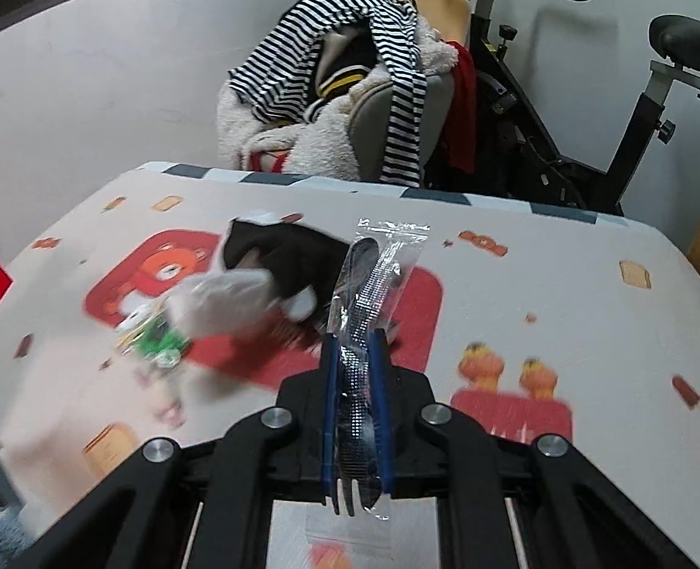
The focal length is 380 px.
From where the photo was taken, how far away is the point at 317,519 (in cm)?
19.6

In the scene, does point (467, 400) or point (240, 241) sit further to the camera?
point (240, 241)

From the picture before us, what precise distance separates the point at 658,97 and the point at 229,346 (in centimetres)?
91.1

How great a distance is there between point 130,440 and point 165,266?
0.741 ft

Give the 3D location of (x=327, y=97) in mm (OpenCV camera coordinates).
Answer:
(-48, -389, 719)

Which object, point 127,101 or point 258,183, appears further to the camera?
point 127,101

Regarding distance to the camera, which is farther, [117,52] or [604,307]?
[117,52]

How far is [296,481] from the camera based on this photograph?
0.06 m

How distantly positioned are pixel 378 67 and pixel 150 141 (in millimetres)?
744

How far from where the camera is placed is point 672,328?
272mm

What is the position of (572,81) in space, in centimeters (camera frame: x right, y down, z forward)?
(71.9, -63.5, 92.4)

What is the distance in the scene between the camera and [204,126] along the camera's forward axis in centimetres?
104.3

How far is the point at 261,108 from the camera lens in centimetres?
87.0

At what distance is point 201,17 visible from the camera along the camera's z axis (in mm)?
841

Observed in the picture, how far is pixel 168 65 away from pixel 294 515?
1.15m

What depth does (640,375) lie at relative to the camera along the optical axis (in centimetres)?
24.2

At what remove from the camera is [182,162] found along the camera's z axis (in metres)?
1.07

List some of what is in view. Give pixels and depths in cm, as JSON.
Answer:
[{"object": "green wrapper", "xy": [155, 343], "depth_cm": 29.0}, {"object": "exercise bike", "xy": [523, 111], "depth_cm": 88.8}]
